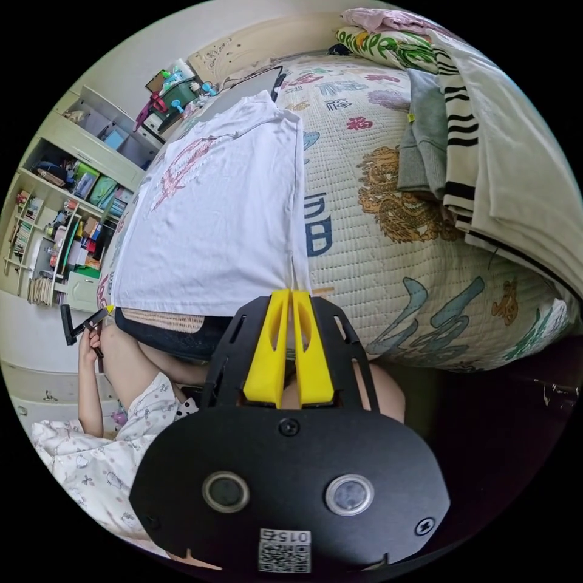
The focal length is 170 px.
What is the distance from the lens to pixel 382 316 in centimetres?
18.2

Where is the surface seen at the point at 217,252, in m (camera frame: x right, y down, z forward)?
(-0.112, -0.069, 0.248)

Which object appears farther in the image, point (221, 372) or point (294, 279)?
point (294, 279)

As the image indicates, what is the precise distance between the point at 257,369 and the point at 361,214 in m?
0.214

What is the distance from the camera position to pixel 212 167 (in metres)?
0.305

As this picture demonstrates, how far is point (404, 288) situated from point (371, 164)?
19.3cm

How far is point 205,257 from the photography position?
0.256 m

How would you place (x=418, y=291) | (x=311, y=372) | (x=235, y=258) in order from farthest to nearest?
(x=235, y=258) → (x=418, y=291) → (x=311, y=372)

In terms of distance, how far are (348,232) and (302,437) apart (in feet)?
0.690

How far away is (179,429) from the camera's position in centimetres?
4.1

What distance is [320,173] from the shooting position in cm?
22.2

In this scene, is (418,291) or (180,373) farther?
(180,373)

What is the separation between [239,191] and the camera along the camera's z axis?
0.257m

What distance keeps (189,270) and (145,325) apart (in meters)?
0.223

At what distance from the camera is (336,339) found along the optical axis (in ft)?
0.267

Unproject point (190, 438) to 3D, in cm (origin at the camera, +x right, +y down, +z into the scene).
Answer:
(-3.2, 4.6, 3.9)

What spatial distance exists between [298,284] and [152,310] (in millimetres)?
336

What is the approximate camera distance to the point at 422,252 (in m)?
0.163

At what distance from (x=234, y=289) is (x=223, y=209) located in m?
0.150

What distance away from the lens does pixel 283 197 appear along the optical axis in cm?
22.8

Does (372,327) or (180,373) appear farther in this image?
(180,373)

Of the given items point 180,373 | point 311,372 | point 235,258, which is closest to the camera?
point 311,372

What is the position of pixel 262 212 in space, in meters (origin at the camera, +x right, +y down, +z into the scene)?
(-0.039, -0.124, 0.233)
